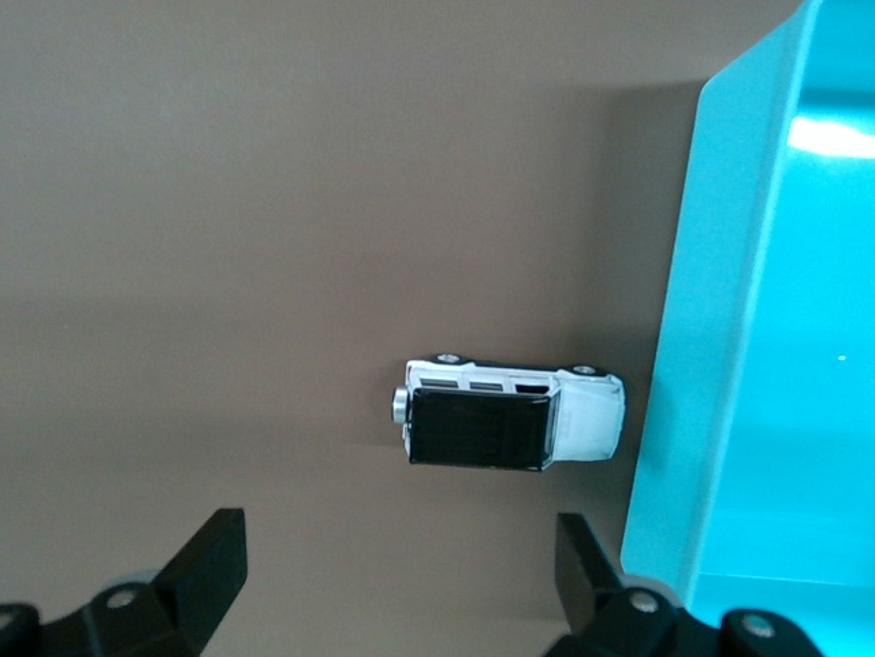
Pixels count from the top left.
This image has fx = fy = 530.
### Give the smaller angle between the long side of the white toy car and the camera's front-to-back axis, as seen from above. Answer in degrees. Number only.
87

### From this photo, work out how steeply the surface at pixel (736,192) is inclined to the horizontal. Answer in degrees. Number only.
86

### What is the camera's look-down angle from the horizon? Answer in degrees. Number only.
78

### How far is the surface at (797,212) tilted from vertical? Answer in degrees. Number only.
90

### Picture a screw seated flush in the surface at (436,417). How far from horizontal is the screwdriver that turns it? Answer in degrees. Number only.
88

